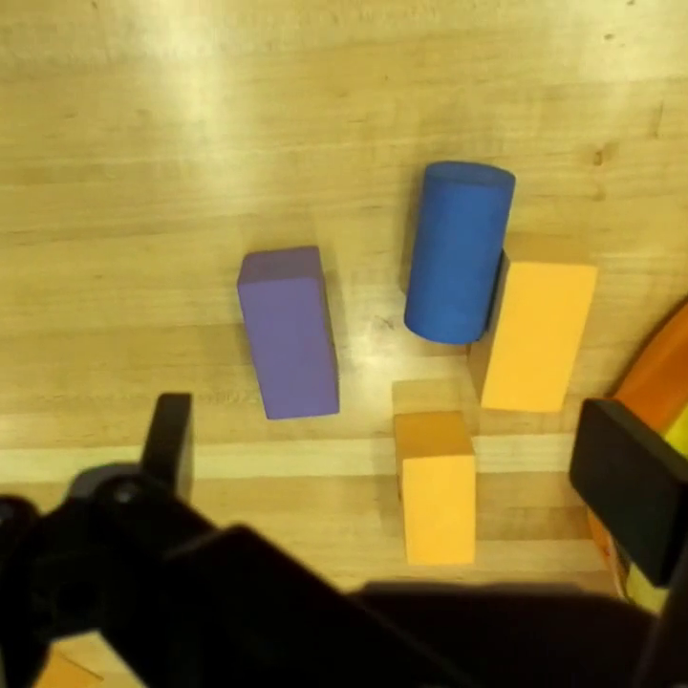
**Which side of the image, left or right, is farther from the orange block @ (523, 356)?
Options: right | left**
left

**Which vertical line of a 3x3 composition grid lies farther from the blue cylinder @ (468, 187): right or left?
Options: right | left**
left

